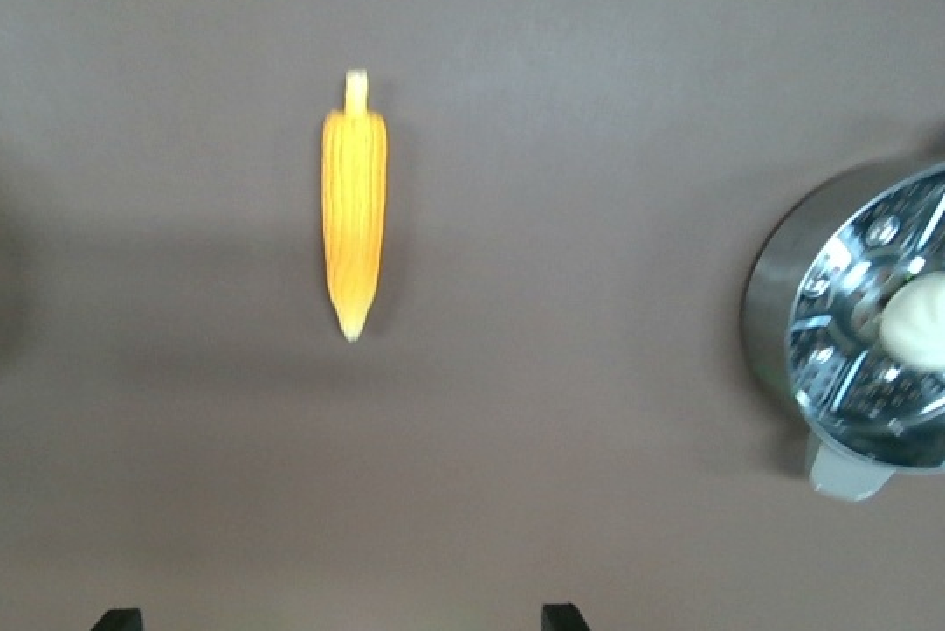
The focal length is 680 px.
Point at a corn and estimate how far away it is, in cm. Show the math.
Position in the image: (353, 165)
Edge pixels: (354, 70), (354, 339)
Size in pixels = 339 - 70 = 269 px
Real size ~ 21.7 cm
Depth = focal length * real size / size in pixels = 680 * 21.7 / 269 = 54.9 cm
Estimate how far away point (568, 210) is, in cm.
55.8
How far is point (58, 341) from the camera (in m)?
0.63
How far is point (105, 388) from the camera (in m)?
0.64
